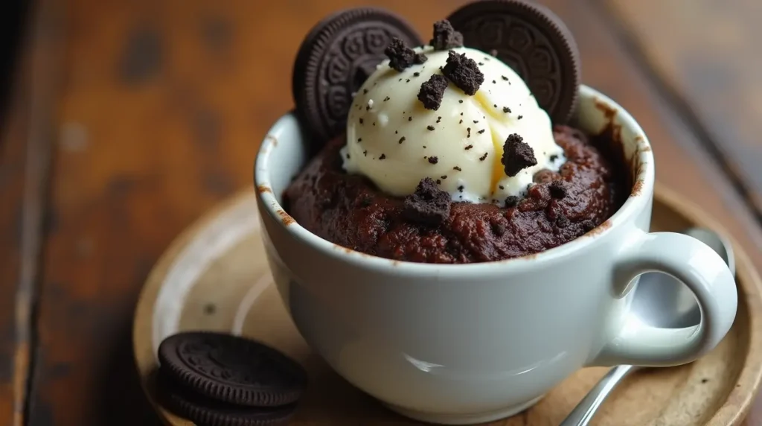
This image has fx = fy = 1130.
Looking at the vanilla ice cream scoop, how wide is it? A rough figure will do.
roughly 54 millimeters
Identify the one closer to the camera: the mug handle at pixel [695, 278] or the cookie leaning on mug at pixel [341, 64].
the mug handle
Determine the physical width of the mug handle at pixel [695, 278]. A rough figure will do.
roughly 30 millimeters
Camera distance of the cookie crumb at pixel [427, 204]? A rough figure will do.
roughly 278 millimeters
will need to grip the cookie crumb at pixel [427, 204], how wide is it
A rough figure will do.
roughly 12 millimeters
